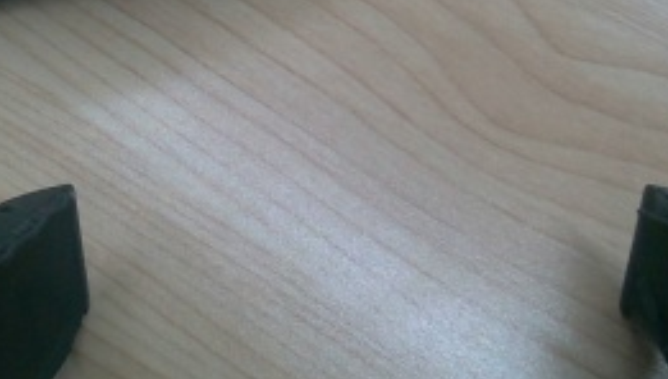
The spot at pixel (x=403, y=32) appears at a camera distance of 12.3 centimetres.
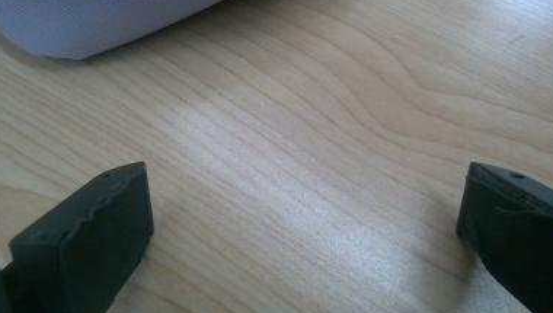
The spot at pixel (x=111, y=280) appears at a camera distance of 6.5 centimetres.
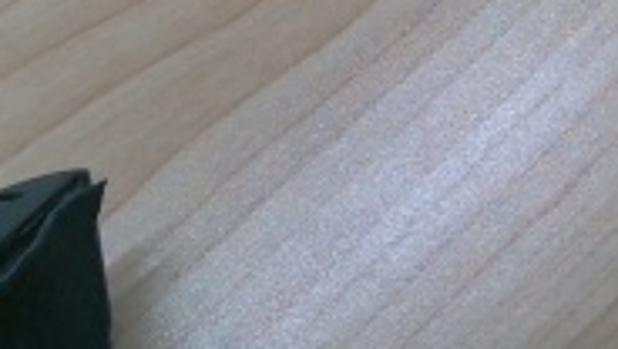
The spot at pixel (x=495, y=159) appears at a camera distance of 11.0 centimetres.
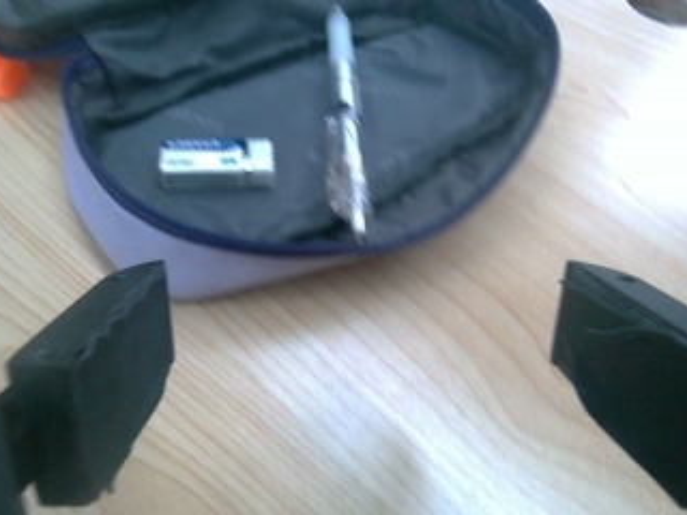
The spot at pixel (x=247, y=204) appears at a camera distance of 17.9 centimetres.
